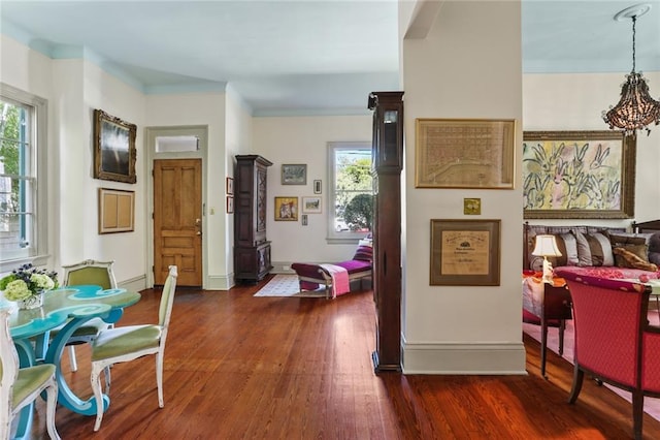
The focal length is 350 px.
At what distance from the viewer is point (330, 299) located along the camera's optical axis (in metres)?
5.15

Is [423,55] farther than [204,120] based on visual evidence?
No

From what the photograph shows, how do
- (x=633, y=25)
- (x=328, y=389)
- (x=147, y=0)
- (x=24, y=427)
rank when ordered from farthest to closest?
(x=633, y=25), (x=147, y=0), (x=328, y=389), (x=24, y=427)

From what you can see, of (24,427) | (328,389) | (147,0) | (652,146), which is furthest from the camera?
(652,146)

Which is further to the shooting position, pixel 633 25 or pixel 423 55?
pixel 633 25

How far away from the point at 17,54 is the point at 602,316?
6023 millimetres

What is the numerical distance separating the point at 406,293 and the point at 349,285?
9.16 ft

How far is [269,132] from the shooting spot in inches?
282

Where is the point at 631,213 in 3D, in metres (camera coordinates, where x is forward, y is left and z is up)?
(5.21, -4.55, 0.10)

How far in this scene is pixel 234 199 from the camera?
242 inches

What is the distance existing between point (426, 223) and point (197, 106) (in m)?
4.53

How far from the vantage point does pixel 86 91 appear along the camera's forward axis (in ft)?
14.6

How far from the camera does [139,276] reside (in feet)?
18.3

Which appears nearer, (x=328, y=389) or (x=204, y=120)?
(x=328, y=389)

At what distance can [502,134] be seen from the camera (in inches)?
108

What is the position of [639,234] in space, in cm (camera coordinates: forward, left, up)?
(481, -432, -21)

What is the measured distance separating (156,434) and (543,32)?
18.1ft

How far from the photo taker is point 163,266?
5.79 m

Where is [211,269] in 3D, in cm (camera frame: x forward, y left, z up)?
(571, 195, -81)

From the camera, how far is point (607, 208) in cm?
523

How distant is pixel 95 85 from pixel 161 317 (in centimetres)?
393

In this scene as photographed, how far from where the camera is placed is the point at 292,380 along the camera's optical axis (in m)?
2.64

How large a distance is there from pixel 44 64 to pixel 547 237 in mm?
6174
